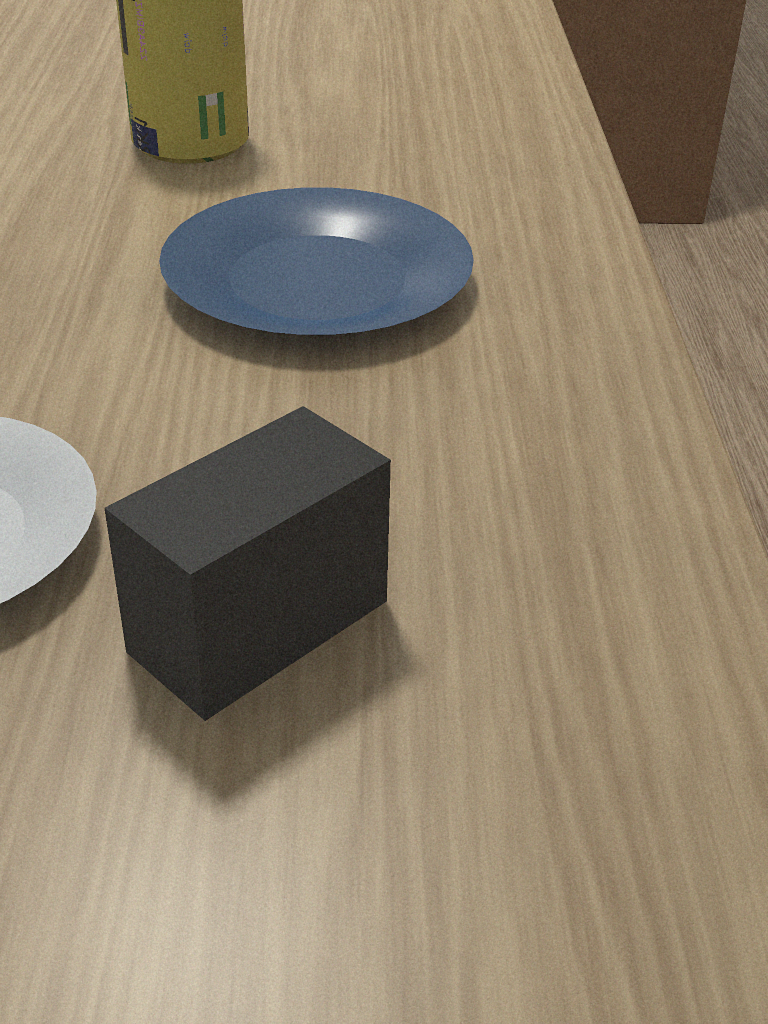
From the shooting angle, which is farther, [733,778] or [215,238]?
[215,238]

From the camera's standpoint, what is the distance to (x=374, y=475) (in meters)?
0.50

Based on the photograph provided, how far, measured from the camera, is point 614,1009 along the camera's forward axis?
1.327 feet

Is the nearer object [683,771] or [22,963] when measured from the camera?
[22,963]

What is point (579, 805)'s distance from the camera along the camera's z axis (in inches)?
18.38

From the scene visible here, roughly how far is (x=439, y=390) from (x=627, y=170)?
167.2 cm

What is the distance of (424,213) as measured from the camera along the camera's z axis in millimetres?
807

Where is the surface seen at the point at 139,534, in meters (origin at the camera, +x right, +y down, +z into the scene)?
(-0.089, 0.008, 0.464)

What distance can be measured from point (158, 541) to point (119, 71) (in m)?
0.70

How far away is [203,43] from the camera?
84.7cm

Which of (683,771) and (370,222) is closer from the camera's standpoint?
(683,771)

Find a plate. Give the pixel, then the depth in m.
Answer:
[316, 261], 0.782 m

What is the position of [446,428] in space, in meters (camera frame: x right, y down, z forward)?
(0.032, -0.043, 0.653)

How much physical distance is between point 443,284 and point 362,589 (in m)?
0.27

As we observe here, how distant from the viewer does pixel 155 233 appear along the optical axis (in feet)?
2.68

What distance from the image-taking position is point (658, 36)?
207.4 cm

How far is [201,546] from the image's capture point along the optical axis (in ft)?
1.51

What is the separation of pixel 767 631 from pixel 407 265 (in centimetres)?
34.4
